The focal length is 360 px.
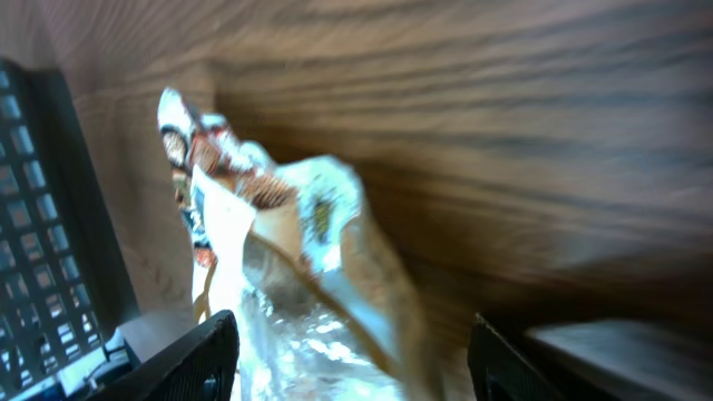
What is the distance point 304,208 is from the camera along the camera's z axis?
0.354ft

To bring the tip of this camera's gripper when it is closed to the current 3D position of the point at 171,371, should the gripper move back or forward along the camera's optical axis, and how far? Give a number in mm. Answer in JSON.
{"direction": "back", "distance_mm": 32}

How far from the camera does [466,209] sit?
0.092m

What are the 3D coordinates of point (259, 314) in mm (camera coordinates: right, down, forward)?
(-32, 39, 121)

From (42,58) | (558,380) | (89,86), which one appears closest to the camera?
(558,380)

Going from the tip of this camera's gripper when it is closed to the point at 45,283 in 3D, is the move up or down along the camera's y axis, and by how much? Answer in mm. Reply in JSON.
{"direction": "down", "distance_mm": 59}

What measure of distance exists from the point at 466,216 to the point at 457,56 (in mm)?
39

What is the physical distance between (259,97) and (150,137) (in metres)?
0.142

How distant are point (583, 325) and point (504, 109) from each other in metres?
0.051

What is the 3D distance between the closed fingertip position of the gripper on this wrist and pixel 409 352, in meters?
0.022

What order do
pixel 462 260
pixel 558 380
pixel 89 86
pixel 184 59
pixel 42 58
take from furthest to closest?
pixel 42 58 → pixel 89 86 → pixel 184 59 → pixel 462 260 → pixel 558 380

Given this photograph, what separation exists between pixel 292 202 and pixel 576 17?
8.1 centimetres

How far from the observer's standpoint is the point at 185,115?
0.442 ft

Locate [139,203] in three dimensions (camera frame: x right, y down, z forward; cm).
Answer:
(-18.5, 0.4, 31.2)

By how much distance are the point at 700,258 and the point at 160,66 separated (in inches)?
9.13

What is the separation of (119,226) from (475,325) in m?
0.422

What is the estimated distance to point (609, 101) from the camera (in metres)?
0.065

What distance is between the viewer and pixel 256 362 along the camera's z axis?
127 mm

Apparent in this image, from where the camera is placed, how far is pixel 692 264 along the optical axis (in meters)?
0.063

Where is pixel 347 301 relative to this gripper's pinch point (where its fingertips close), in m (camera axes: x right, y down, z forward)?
(-0.002, -0.006, 0.008)

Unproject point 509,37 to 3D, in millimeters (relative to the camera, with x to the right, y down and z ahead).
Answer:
(32, -33, 74)

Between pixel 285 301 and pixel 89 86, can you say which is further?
pixel 89 86

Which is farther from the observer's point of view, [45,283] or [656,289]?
[45,283]

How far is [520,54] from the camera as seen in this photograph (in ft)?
0.241

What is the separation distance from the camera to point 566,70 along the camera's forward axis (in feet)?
0.225

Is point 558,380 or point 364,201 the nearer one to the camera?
point 558,380

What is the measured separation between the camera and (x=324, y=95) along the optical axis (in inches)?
4.58
